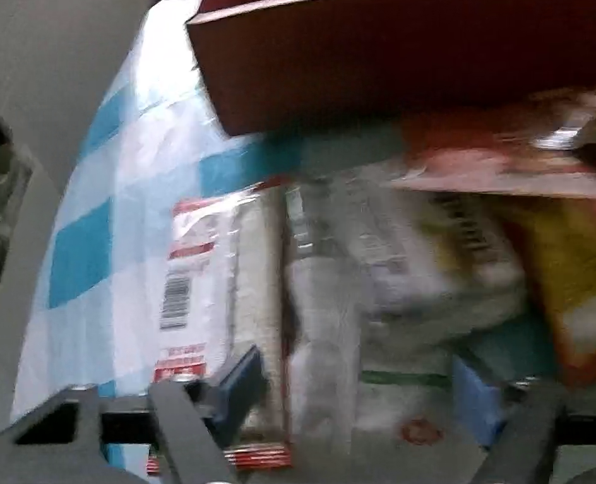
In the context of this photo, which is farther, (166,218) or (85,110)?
(85,110)

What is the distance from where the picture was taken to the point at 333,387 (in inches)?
6.33

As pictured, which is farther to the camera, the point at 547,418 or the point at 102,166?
the point at 102,166

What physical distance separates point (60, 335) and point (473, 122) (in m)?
0.23

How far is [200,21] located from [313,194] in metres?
0.09

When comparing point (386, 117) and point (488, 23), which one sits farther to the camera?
point (386, 117)

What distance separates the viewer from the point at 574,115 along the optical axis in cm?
17.4

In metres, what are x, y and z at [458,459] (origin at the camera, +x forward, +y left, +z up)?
(0.152, -0.057, -0.080)

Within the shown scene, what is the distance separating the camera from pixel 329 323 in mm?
172

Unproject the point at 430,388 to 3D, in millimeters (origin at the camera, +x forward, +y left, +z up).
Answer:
(162, -48, -54)

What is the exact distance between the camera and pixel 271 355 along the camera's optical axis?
0.550 ft

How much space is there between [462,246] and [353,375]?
0.06 m

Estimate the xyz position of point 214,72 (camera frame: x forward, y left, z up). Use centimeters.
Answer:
(19.9, 3.8, 7.5)

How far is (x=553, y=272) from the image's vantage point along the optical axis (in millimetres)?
159

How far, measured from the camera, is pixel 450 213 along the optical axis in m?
0.17

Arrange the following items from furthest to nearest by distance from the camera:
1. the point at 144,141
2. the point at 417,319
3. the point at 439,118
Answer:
the point at 144,141 > the point at 439,118 > the point at 417,319

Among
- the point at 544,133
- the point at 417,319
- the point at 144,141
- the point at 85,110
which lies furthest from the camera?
the point at 85,110

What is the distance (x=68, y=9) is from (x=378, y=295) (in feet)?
1.66

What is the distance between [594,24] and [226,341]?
0.740 ft

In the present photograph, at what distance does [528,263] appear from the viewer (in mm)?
168

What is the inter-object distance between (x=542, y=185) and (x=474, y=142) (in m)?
0.06

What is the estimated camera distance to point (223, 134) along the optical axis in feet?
0.75

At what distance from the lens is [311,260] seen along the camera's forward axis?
187mm
